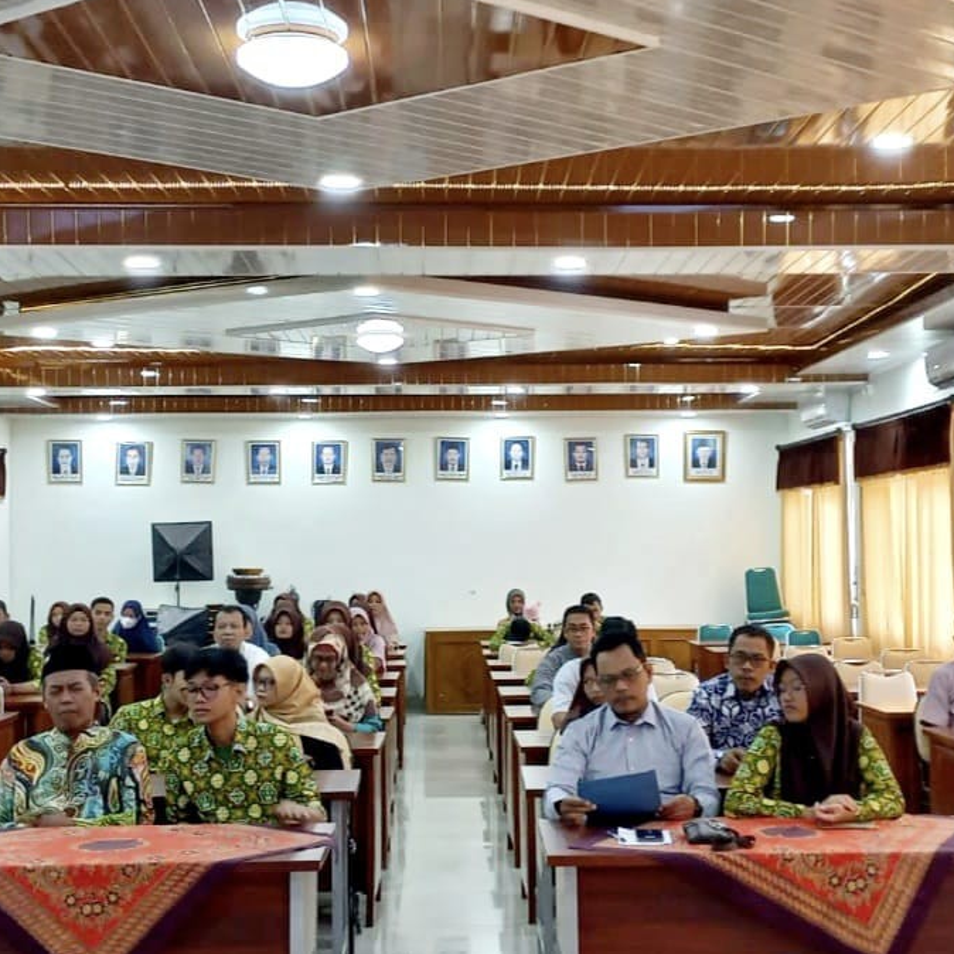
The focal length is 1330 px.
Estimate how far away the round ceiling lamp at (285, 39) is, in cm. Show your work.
Edges: (234, 51), (348, 51)
Actual span ≈ 35.4 cm
Apparent span = 348 − 234 = 114 px
Depth = focal length × actual span / apparent span = 1330 × 35.4 / 114 = 413.0 cm
